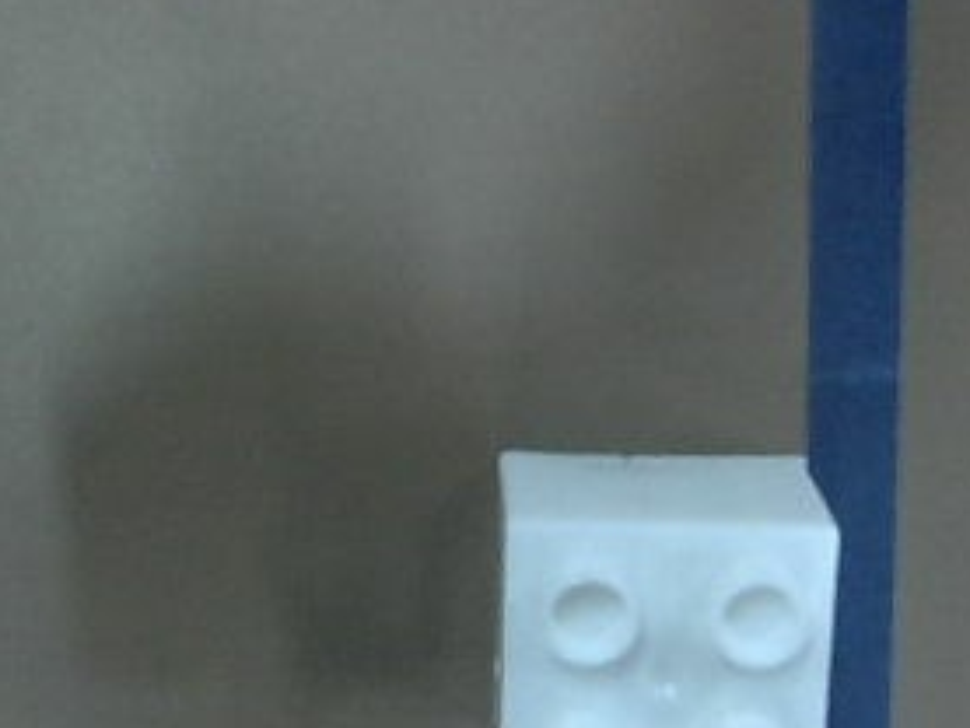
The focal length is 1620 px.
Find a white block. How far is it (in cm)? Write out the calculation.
Location: (670, 582)
Edge pixels: (504, 638), (829, 641)
Size in the image = sqrt((829 - 504)^2 + (641 - 638)^2) = 325 px
Actual size: about 3.2 cm
Depth = focal length * actual size / size in the image = 1620 * 3.2 / 325 = 16.0 cm
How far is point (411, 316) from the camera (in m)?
0.172
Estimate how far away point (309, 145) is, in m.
0.168
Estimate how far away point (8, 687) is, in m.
0.179
